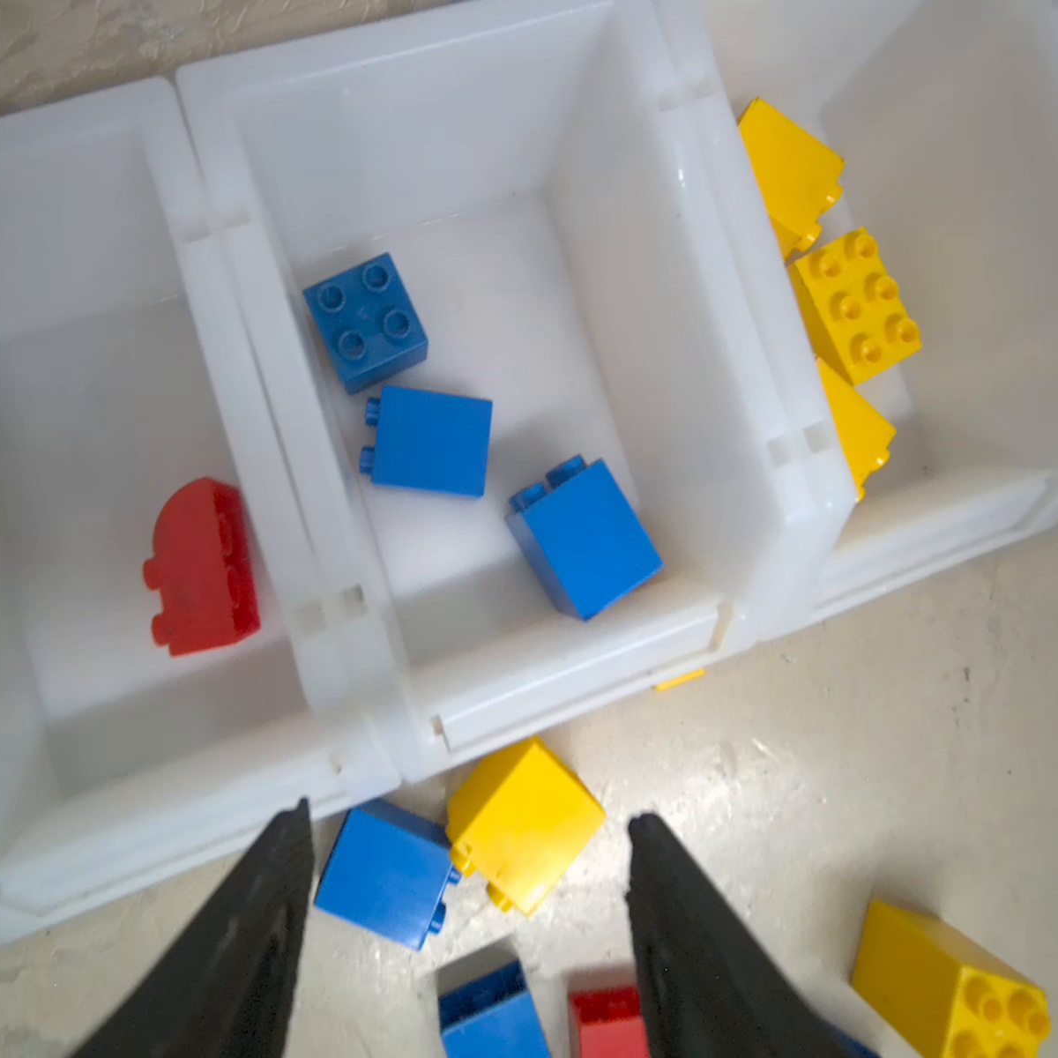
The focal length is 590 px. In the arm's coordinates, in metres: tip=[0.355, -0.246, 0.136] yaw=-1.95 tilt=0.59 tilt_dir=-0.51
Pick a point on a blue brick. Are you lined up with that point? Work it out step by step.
Blue brick: at (363, 310)
Where the gripper would land: (445, 739)
Offset right in the picture ≈ -0.026 m
Offset up in the picture ≈ 0.124 m
Picture right, in the arm's axes = (cos(yaw), sin(yaw)) = (cos(-1.95), sin(-1.95)) = (-0.370, -0.929)
Picture up, in the arm's axes = (-sin(yaw), cos(yaw)) = (0.929, -0.370)
Move = offset right × picture right + offset up × picture up = -0.026 × (-0.370, -0.929) + 0.124 × (0.929, -0.370) = (0.125, -0.022) m
Goal = tip + move = (0.355, -0.246) + (0.125, -0.022) = (0.480, -0.268) m
Distance to move = √(0.125² + (-0.022)²) = 0.127 m
Lined up (within 0.02 m)? 0.127 ≥ 0.02, so no
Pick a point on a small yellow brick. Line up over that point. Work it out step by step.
Small yellow brick: at (863, 332)
Where the gripper would land: (445, 739)
Offset right in the picture ≈ 0.154 m
Offset up in the picture ≈ 0.126 m
Picture right, in the arm's axes = (cos(yaw), sin(yaw)) = (cos(-1.95), sin(-1.95)) = (-0.370, -0.929)
Picture up, in the arm's axes = (-sin(yaw), cos(yaw)) = (0.929, -0.370)
Move = offset right × picture right + offset up × picture up = 0.154 × (-0.370, -0.929) + 0.126 × (0.929, -0.370) = (0.060, -0.190) m
Goal = tip + move = (0.355, -0.246) + (0.060, -0.190) = (0.415, -0.436) m
Distance to move = √(0.060² + (-0.190)²) = 0.199 m
Lined up already (within 0.02 m)? 0.199 ≥ 0.02, so no
